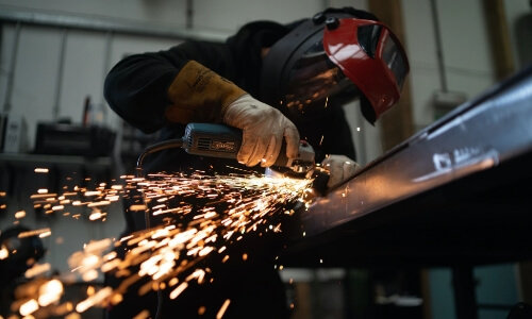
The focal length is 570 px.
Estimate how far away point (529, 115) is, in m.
0.608
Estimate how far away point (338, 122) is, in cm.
139.4
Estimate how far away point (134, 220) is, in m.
1.215
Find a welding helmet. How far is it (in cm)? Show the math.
Location: (335, 66)
Endpoints: (262, 71), (406, 60)
Apparent size = sqrt((406 - 262)^2 + (71 - 60)^2) = 144 px
Actual size ≈ 30.6 cm
Depth = focal length * actual size / apparent size = 570 * 30.6 / 144 = 121.1 cm
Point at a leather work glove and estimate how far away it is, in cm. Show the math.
Location: (232, 112)
Endpoints: (173, 80), (297, 152)
Apparent size = sqrt((297 - 173)^2 + (152 - 80)^2) = 143 px
Actual size ≈ 25.9 cm
Depth = focal length * actual size / apparent size = 570 * 25.9 / 143 = 103.2 cm
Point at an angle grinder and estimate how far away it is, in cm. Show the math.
Location: (231, 147)
Endpoints: (148, 147), (327, 172)
Apparent size = sqrt((327 - 148)^2 + (172 - 147)^2) = 181 px
Actual size ≈ 31.5 cm
Depth = focal length * actual size / apparent size = 570 * 31.5 / 181 = 99.2 cm
